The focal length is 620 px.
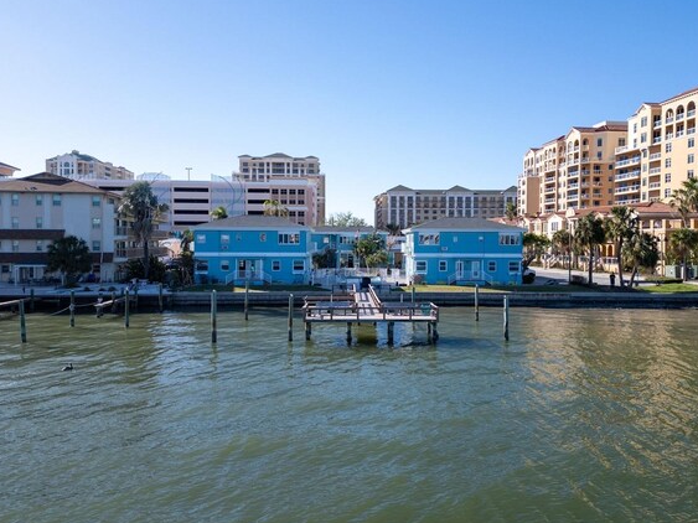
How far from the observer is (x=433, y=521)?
16.1 metres

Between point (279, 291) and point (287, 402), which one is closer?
point (287, 402)

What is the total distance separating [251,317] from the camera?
50681mm

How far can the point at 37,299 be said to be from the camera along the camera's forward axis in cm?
5568

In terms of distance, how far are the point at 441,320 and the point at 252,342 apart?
16758 millimetres

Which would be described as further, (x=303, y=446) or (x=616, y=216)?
(x=616, y=216)

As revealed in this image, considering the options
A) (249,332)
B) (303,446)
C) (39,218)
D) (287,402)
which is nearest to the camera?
(303,446)

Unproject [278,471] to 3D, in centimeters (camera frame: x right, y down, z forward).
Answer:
(-216, 644, 1904)

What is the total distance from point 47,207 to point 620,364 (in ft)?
192

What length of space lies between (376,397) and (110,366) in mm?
14869

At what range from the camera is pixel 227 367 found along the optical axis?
107 feet

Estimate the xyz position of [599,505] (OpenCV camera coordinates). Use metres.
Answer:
(6.89, 6.70, 16.84)

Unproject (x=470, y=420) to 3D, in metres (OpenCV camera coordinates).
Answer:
(4.68, 6.14, 23.68)

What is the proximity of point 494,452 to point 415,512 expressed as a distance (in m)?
4.93

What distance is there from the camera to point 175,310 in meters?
56.3

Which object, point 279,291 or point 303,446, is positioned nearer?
point 303,446

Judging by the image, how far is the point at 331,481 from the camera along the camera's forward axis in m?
18.4

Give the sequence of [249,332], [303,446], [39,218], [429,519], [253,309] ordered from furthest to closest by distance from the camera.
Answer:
1. [39,218]
2. [253,309]
3. [249,332]
4. [303,446]
5. [429,519]

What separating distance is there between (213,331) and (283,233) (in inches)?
1141

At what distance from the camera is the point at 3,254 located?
64.7 metres

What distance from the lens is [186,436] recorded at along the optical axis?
72.3 feet

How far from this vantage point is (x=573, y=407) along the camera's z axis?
83.4 ft

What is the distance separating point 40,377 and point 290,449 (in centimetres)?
1600
